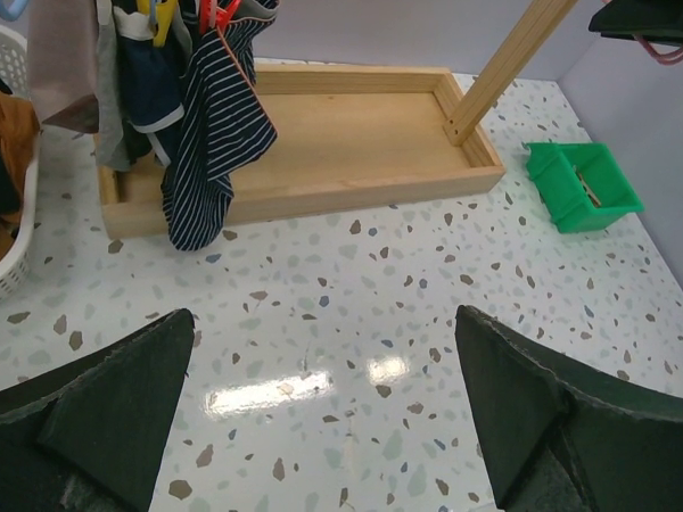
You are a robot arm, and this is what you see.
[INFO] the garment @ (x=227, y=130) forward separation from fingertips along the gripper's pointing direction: 22 centimetres
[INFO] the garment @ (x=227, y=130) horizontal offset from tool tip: 9 centimetres to the left
